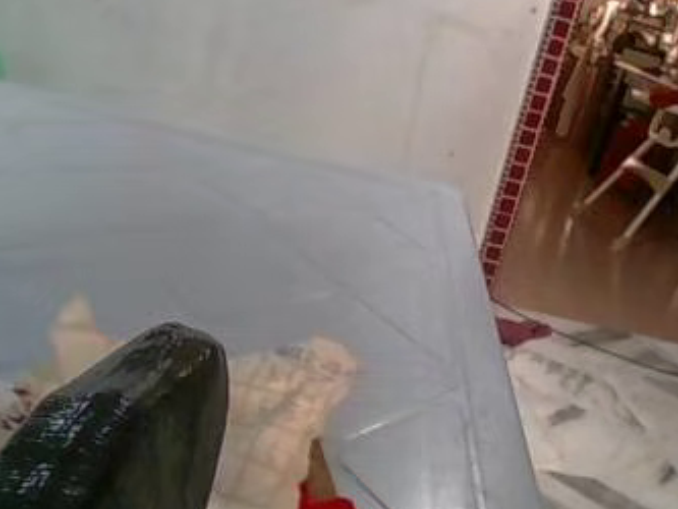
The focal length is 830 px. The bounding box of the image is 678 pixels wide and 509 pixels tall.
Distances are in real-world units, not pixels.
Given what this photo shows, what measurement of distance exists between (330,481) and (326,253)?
0.887 feet

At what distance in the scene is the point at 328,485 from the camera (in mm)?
295

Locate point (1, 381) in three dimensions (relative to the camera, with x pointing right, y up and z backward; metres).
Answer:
(-0.131, -0.050, -0.333)

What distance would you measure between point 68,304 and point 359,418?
156 mm

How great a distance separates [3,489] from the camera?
65mm

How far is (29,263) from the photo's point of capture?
44.7 centimetres

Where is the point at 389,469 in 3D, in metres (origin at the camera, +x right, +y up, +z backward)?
(0.020, -0.086, -0.327)

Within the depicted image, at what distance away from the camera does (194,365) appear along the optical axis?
0.297ft

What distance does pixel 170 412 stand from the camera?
0.081m

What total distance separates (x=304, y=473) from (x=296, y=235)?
12.04 inches

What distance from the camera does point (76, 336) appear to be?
0.929ft

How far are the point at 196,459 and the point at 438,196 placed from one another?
68.0 cm

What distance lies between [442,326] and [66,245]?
0.714 ft

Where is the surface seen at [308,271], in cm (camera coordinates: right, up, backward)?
(-1.9, -1.1, -52.0)

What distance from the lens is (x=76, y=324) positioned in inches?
11.37

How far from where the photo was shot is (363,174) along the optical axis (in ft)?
2.526

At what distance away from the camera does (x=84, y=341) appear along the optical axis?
282 mm
